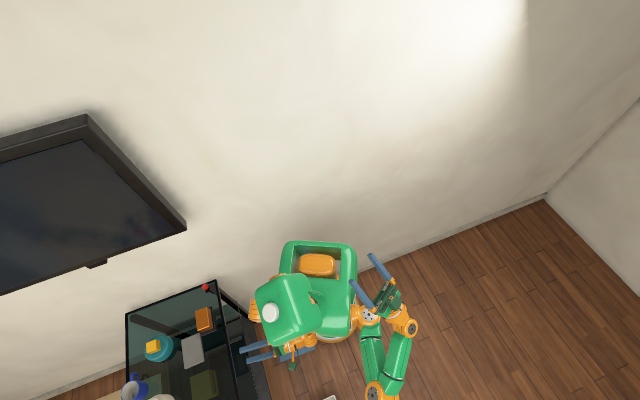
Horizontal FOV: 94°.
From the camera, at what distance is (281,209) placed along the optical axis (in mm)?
1324

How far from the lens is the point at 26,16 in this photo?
0.542 meters

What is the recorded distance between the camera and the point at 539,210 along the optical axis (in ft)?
8.442

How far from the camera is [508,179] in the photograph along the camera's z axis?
2.031 m

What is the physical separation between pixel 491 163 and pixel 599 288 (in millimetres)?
1432

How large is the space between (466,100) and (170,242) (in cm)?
131.3

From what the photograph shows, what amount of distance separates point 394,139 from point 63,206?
3.600ft

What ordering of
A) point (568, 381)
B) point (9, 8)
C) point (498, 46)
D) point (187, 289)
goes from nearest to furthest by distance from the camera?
point (9, 8)
point (498, 46)
point (187, 289)
point (568, 381)

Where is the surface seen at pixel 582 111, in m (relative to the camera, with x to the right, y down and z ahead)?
(1.425, -0.481, 1.638)

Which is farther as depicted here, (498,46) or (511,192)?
(511,192)

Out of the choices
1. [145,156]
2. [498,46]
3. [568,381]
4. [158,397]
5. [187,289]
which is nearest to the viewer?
[145,156]

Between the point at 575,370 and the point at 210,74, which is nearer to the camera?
the point at 210,74

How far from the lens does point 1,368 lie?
1533 mm

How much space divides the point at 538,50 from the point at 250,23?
1.069 metres

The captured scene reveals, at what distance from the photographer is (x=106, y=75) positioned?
2.175 feet

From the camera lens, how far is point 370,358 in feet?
2.910

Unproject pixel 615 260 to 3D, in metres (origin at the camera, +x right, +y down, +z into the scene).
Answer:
(2.174, 0.445, 2.219)

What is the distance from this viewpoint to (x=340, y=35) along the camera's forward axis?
78.8cm

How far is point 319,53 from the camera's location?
31.75 inches

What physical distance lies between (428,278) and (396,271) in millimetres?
243

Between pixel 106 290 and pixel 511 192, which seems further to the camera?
pixel 511 192

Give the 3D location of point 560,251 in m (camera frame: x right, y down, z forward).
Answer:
(1.888, 0.404, 2.368)

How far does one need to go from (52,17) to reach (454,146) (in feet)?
4.721
